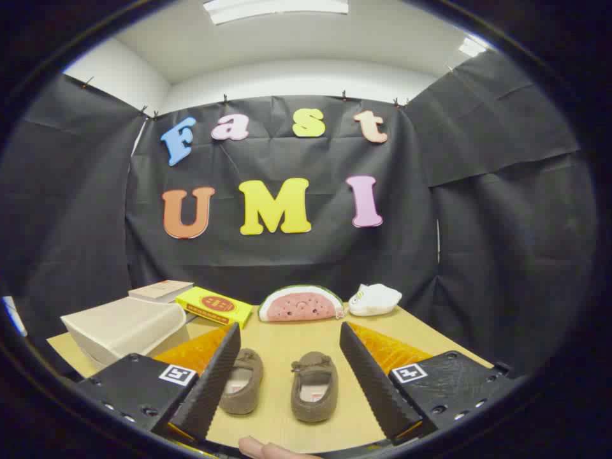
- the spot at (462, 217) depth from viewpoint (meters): 0.792
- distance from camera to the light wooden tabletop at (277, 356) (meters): 0.444
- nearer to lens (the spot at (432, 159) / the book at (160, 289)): book at (160, 289)
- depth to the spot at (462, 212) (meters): 0.789
